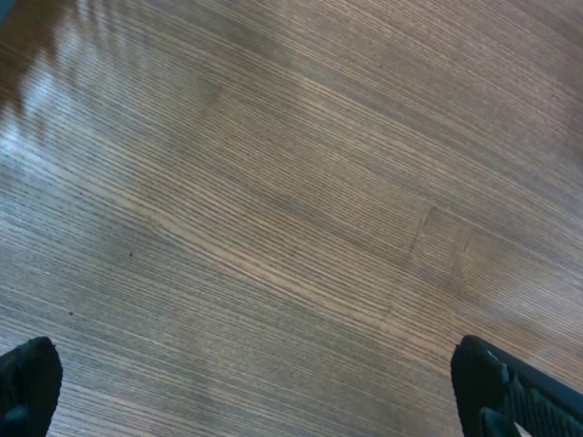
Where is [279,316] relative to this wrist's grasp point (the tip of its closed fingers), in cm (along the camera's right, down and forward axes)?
(0.1, 2.6, 14.8)

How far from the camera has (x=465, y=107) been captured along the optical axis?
30.4cm

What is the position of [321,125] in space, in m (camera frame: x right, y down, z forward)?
(0.019, -0.062, 0.266)

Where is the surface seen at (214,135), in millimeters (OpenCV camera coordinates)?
(-48, -52, 243)

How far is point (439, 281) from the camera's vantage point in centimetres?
28.0

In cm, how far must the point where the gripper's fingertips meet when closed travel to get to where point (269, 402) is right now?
16.0

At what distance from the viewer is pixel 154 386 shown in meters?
0.216

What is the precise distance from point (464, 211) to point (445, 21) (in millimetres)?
146

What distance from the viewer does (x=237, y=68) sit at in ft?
0.828

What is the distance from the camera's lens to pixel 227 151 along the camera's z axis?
24.4 centimetres

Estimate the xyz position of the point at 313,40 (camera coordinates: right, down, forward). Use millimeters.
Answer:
(15, -122, 272)

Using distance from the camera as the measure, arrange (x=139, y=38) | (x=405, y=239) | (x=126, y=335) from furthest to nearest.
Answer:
(x=405, y=239)
(x=139, y=38)
(x=126, y=335)

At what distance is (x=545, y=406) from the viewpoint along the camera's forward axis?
2.71 inches

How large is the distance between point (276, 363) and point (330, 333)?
0.040 m

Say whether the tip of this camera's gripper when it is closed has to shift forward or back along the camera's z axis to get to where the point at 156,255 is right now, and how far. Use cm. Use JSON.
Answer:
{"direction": "forward", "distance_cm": 13.0}

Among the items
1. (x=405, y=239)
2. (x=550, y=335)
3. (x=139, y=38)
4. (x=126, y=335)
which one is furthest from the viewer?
(x=550, y=335)

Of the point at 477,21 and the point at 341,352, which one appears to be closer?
the point at 341,352

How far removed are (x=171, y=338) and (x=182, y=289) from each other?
2.8 centimetres

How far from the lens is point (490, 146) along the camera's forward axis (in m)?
0.307

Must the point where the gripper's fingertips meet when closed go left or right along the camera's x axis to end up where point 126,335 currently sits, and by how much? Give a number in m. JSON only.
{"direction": "left", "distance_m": 0.084}

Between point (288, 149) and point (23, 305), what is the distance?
17.8 cm

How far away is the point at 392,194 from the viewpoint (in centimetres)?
27.7

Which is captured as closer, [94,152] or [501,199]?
[94,152]

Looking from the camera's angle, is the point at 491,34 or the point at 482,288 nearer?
the point at 482,288

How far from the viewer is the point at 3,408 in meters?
0.071

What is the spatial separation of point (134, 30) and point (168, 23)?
2.2 cm
